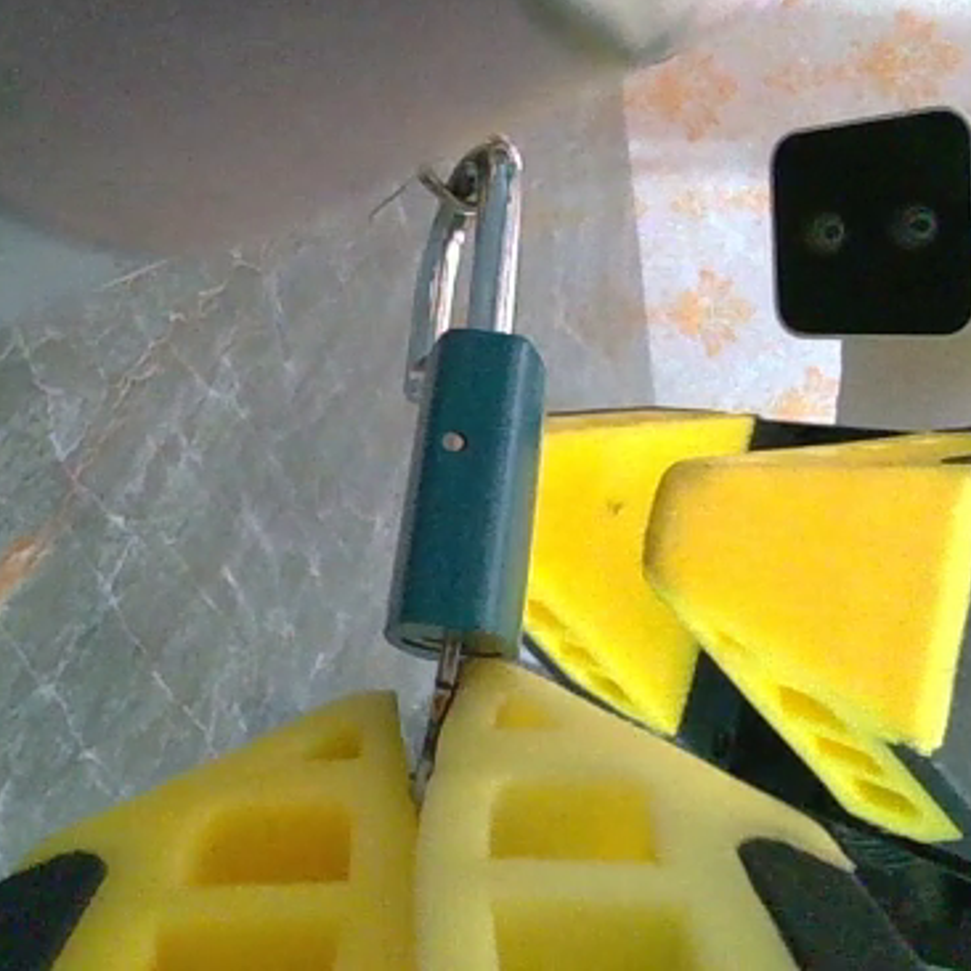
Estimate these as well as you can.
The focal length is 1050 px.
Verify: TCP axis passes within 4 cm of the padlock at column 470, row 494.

Yes

